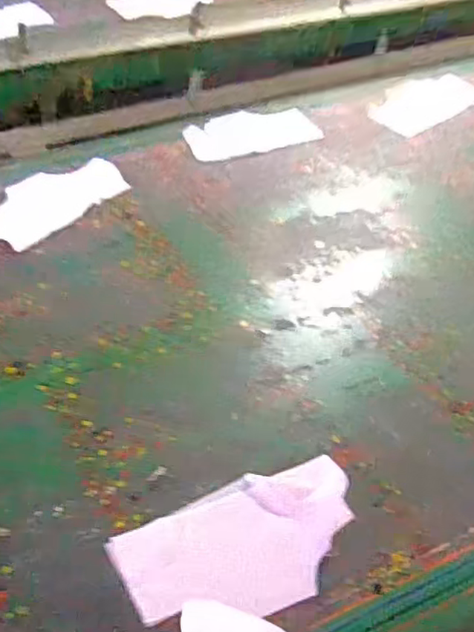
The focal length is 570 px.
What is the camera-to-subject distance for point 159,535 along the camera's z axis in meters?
0.678

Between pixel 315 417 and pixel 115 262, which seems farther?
pixel 115 262

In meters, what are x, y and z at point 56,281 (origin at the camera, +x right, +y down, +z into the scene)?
(-0.307, -0.056, 1.003)

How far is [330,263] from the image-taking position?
1.141 m

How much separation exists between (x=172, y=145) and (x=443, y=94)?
2.107ft

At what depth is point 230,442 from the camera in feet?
2.659

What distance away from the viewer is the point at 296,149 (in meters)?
1.414

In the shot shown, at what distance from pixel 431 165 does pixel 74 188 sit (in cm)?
73.7

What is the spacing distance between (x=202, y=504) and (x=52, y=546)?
20.3 cm

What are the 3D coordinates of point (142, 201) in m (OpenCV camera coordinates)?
(-0.184, -0.201, 1.183)

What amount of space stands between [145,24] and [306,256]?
1.031 metres

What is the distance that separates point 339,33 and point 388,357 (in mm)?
1259

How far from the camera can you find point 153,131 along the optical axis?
4.595ft

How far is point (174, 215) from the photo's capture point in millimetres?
1175

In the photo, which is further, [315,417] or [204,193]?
[204,193]

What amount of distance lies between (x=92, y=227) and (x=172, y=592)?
0.715m

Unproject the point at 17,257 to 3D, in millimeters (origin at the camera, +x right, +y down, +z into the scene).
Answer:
(-382, -98, 1030)

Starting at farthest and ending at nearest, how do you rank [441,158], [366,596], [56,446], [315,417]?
1. [441,158]
2. [315,417]
3. [56,446]
4. [366,596]

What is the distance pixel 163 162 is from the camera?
4.288 ft

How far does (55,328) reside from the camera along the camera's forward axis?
92.9cm

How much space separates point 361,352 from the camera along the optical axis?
99.0cm

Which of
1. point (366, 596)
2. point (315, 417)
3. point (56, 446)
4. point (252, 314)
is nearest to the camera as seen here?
point (366, 596)

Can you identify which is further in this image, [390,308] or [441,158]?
[441,158]
